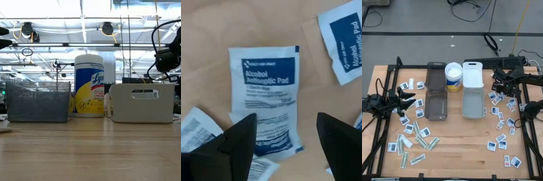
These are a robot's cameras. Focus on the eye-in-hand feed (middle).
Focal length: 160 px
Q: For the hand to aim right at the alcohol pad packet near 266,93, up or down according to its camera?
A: Up
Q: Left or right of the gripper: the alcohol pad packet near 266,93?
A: Left
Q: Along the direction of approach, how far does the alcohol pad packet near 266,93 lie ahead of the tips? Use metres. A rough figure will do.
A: Around 0.01 meters
